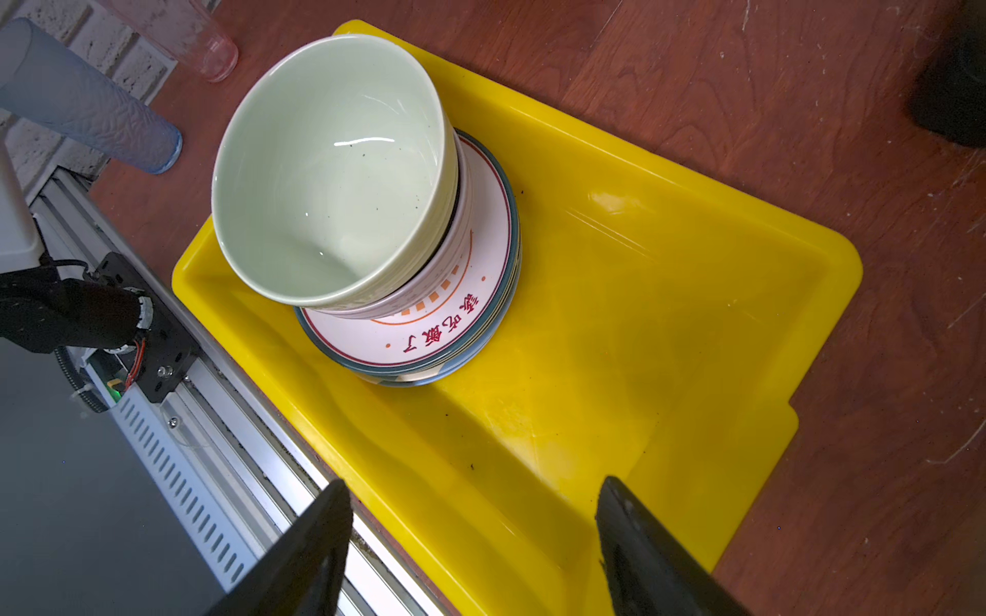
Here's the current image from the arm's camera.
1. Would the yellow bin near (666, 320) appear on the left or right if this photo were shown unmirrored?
Right
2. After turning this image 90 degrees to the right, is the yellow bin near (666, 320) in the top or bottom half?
Bottom
